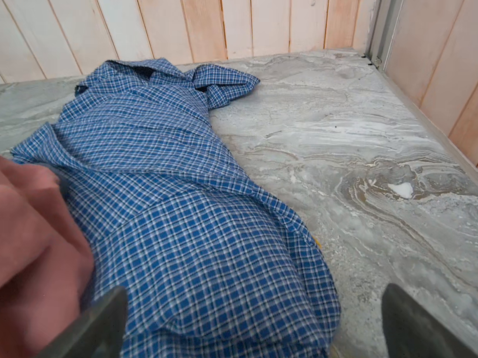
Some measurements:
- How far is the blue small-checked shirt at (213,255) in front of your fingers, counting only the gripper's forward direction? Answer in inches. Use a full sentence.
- Looking down the gripper's axis, the fingertips are behind the blue small-checked shirt at (213,255) by 1.9 in.
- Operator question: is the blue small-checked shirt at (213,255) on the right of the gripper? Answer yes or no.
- no
